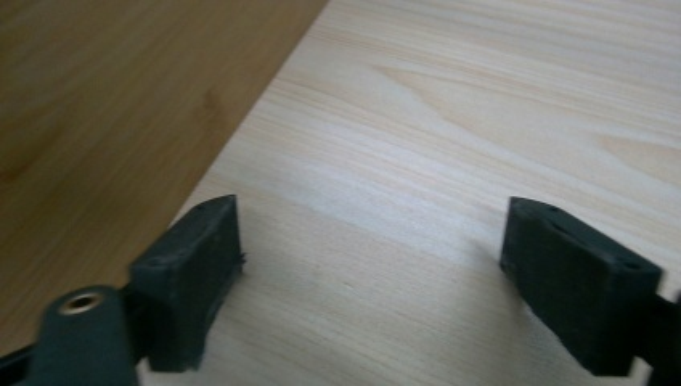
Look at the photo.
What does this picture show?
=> Two black gripper fingers are spread apart over a bare, pale wood-grain surface, with a darker brown wood-look area at the upper left.
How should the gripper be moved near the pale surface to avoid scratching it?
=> Lower it slowly and avoid dragging the fingertips across the surface.
What is the distance between the camera and pixel (466, 201)? A rough figure will do.
=> about 113 millimetres
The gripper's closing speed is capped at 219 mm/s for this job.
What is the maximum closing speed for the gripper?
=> 219 mm/s
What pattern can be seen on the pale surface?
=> Streaky wood grain
